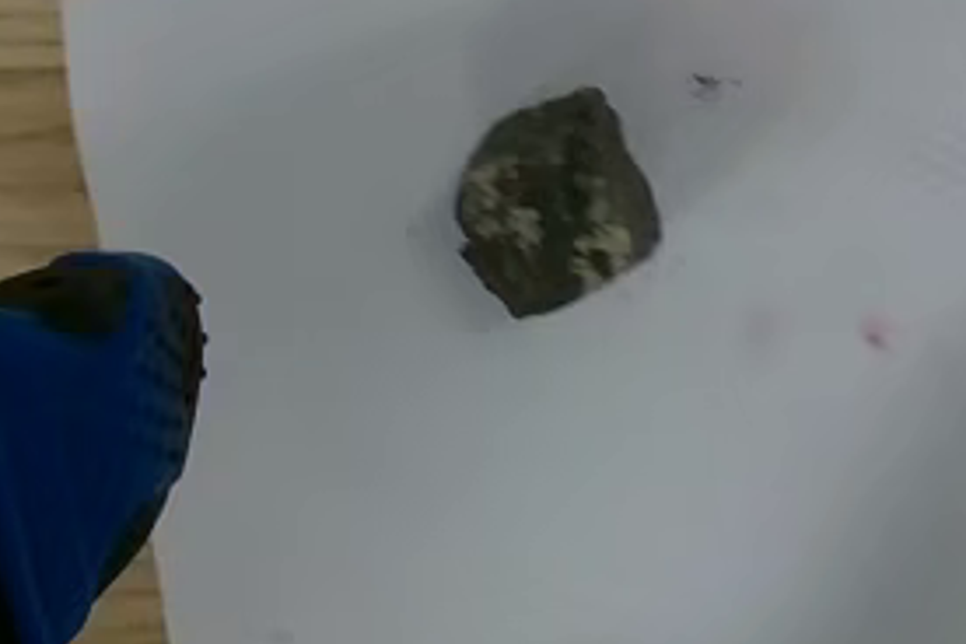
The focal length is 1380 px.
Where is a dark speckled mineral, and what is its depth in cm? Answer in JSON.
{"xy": [554, 197], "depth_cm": 13.8}
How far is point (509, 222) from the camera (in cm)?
14.0
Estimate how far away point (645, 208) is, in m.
0.146
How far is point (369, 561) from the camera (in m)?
0.175
